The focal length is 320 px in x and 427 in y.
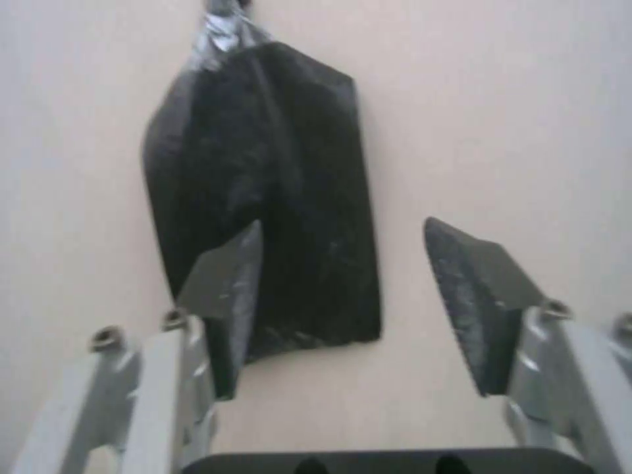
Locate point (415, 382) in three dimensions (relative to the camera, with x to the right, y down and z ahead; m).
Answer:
(0.153, 0.168, 0.491)

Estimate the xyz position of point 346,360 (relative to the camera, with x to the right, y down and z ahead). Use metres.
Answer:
(0.048, 0.146, 0.506)

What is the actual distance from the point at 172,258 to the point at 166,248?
14 mm

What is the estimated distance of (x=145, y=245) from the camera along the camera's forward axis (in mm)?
426

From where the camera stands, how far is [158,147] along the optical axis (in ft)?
1.236

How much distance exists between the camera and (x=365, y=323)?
0.484m

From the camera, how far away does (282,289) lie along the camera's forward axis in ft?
1.541

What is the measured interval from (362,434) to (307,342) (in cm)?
15.6

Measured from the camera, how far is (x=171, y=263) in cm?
44.0

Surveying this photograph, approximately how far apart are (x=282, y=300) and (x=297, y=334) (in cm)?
5.1

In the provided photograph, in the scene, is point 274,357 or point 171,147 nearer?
point 171,147

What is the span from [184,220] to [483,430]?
50.8cm

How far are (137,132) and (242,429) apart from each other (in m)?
0.398

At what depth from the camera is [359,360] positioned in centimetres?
50.3

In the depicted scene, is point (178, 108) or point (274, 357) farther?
point (274, 357)

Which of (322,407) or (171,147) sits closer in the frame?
(171,147)

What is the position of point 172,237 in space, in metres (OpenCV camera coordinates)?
(-0.192, 0.001, 0.428)

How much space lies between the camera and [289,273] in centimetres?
45.9

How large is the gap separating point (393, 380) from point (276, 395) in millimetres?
192

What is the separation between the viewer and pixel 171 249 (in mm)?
433

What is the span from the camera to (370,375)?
50.4 centimetres
